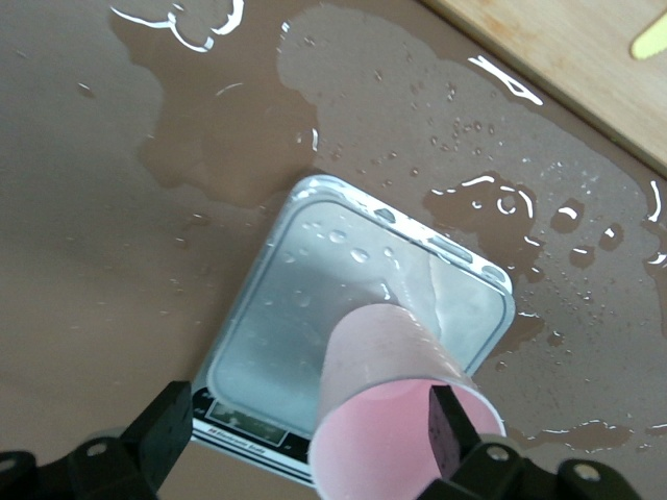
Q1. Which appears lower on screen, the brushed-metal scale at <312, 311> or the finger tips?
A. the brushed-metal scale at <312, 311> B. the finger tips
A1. B

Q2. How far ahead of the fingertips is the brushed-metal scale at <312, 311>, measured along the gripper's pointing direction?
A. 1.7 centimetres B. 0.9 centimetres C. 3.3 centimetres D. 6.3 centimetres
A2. D

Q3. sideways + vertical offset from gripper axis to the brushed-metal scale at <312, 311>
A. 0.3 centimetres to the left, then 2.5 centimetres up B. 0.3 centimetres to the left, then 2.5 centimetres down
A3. A

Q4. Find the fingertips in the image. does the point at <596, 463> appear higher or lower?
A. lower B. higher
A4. A

